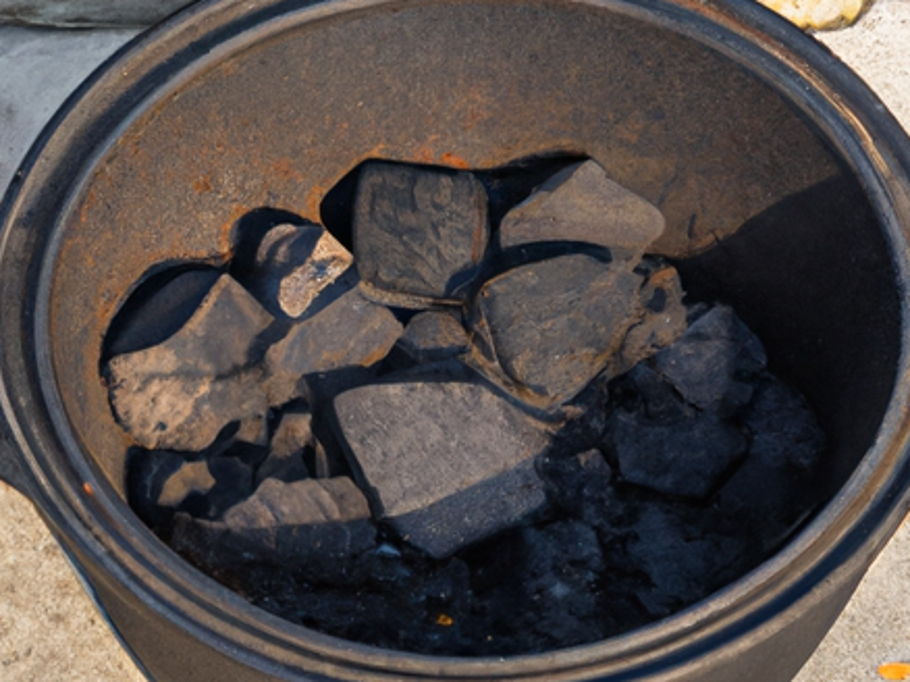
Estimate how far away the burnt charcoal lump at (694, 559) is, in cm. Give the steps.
Opposite edges: (625, 551), (748, 551)
Physical size ≈ 4.9 cm
Size in the image = 748 − 625 = 123 px
Focal length ≈ 2400 px
Distance from the camera = focal length × physical size / size in the image = 2400 × 4.9 / 123 = 95.6 cm
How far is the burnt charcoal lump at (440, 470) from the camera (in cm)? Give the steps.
Opposite edges: (339, 437), (549, 437)
Physical size ≈ 8.5 cm
Size in the image = 549 − 339 = 210 px
Distance from the camera = focal length × physical size / size in the image = 2400 × 8.5 / 210 = 97.1 cm
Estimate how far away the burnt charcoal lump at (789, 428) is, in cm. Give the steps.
Opposite edges: (746, 413), (823, 445)
Physical size ≈ 3.4 cm
Size in the image = √((823 − 746)² + (445 − 413)²) = 83 px
Distance from the camera = focal length × physical size / size in the image = 2400 × 3.4 / 83 = 98.3 cm
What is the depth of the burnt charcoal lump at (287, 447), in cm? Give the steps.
Opposite edges: (287, 412), (287, 481)
Physical size ≈ 2.8 cm
Size in the image = 481 − 412 = 69 px
Distance from the camera = focal length × physical size / size in the image = 2400 × 2.8 / 69 = 97.4 cm
